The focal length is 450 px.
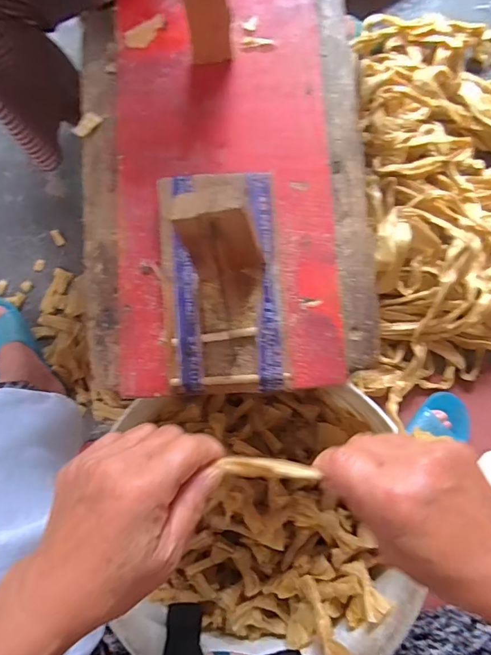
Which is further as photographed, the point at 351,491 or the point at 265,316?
the point at 265,316

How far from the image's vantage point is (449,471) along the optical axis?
0.801ft

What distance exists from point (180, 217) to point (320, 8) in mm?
266

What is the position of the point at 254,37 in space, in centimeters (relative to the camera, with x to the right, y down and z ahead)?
(0.7, -23.8, 37.6)

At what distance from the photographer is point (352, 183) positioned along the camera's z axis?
1.196 ft

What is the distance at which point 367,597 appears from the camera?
0.41 m

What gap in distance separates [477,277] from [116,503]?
653 mm

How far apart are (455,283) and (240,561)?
0.50 meters

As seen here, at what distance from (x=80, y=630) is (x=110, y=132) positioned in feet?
1.18

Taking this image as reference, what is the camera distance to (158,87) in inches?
14.73

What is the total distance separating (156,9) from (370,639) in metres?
0.57

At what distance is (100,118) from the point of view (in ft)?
1.26

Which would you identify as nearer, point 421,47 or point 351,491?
point 351,491

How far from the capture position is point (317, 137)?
36.3 centimetres

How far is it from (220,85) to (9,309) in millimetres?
612

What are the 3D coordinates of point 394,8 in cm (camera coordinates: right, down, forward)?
(28.7, -61.2, 88.3)

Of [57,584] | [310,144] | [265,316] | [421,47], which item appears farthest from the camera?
[421,47]

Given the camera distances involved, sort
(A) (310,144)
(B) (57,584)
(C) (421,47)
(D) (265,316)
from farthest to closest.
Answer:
(C) (421,47), (A) (310,144), (D) (265,316), (B) (57,584)

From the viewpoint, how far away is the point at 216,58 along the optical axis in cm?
36.3

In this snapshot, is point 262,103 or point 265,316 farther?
point 262,103

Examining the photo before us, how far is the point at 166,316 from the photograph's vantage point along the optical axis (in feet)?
1.06

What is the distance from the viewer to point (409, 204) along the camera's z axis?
69.3 centimetres

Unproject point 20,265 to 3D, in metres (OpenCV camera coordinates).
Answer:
(-0.420, -0.114, 0.835)
